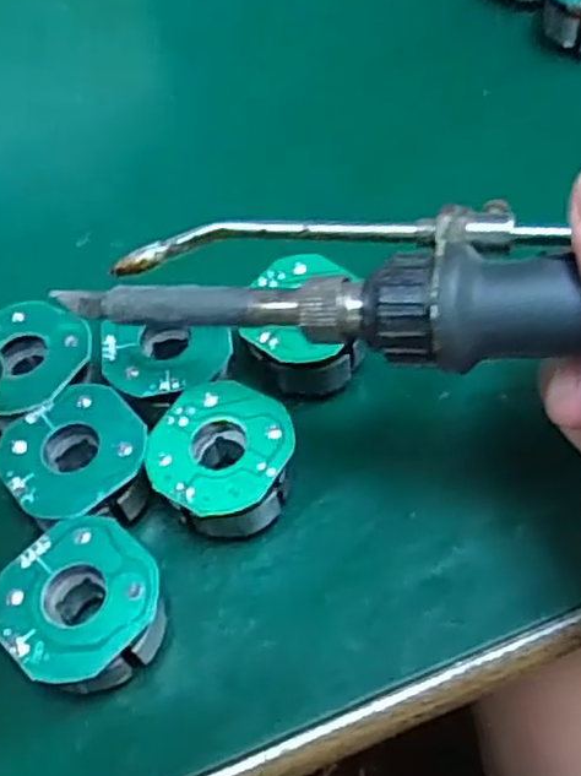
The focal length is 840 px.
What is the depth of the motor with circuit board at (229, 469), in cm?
19.1
